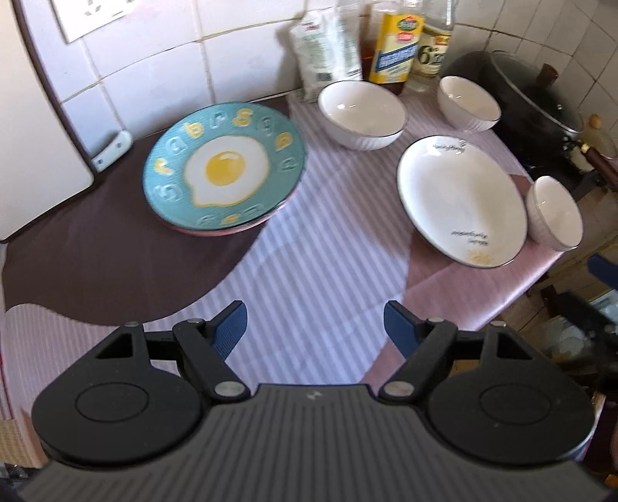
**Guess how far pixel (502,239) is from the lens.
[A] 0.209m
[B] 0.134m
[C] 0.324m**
C

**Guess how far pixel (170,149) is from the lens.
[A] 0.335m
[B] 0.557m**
A

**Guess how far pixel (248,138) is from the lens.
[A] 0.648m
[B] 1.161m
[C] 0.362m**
C

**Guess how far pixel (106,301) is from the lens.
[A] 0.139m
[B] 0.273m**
B

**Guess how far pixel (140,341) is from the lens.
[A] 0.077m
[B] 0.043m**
A

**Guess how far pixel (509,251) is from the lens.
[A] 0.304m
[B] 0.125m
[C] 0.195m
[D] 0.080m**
A

